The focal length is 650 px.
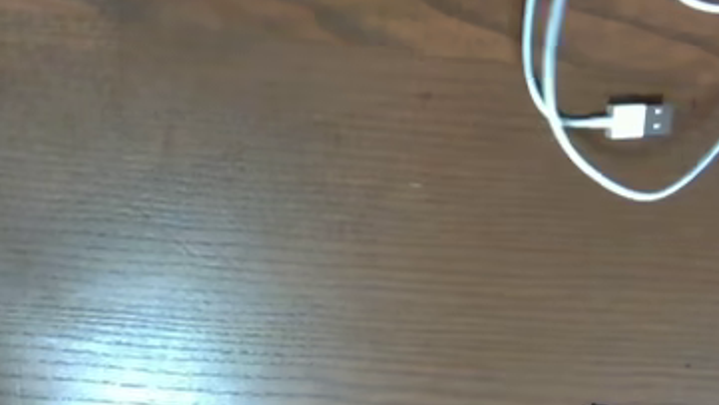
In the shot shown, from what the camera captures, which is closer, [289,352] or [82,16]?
[82,16]

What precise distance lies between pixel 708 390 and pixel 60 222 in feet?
1.012

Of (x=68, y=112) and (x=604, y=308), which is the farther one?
(x=604, y=308)

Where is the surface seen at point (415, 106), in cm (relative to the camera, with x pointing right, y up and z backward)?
(2.1, 3.7, -26.1)

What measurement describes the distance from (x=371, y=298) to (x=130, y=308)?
0.323 feet

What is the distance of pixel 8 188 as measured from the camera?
22.0 cm

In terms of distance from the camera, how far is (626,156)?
29.4cm

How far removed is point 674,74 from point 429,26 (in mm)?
110

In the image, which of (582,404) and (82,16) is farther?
(582,404)

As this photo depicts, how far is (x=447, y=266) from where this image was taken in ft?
0.920

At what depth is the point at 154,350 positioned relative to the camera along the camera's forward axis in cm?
25.0

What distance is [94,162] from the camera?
22.8 centimetres

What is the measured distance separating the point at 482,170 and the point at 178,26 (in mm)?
134

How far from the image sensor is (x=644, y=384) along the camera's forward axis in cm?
32.5

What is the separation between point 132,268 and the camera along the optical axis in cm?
24.0

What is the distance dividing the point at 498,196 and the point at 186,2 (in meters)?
0.147

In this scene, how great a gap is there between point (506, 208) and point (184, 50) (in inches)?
5.77

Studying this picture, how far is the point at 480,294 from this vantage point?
11.35 inches

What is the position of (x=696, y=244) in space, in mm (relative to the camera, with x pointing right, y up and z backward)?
(148, -19, -315)

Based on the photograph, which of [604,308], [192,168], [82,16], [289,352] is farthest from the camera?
[604,308]

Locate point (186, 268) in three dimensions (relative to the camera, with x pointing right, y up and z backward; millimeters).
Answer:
(-68, -26, -247)

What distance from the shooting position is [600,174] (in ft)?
0.897

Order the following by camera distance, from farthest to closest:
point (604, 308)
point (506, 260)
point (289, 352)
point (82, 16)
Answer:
point (604, 308) > point (506, 260) > point (289, 352) > point (82, 16)
